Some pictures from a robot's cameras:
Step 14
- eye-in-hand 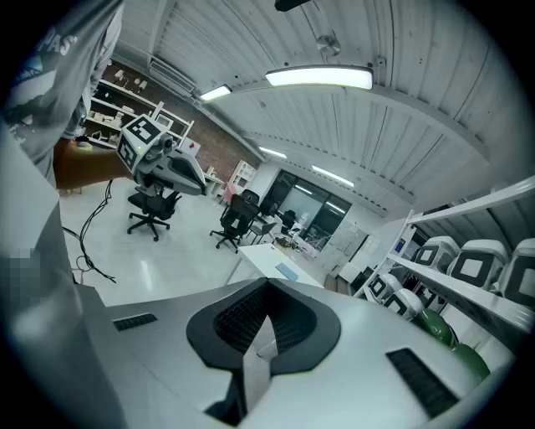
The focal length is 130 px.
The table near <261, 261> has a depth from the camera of 1.05 meters.
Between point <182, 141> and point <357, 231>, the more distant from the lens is point <357, 231>.
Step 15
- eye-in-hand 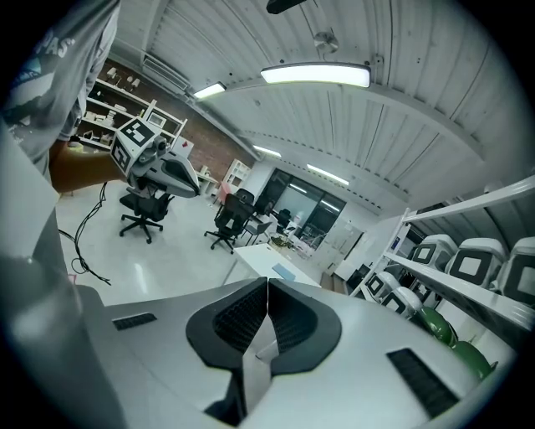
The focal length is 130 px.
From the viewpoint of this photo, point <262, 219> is 5.20 meters away.
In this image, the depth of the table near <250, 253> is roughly 1.10 meters.
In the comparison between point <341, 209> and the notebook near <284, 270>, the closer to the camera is the notebook near <284, 270>.
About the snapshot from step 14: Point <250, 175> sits 5.83 meters from the camera.
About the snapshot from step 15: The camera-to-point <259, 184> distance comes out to 5.64 meters.
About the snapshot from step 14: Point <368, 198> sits 3.52 meters from the camera.
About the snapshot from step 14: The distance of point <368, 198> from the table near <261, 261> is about 4.36 meters.
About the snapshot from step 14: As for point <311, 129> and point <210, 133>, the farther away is point <210, 133>.
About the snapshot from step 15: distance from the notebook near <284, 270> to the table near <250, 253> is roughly 0.33 meters
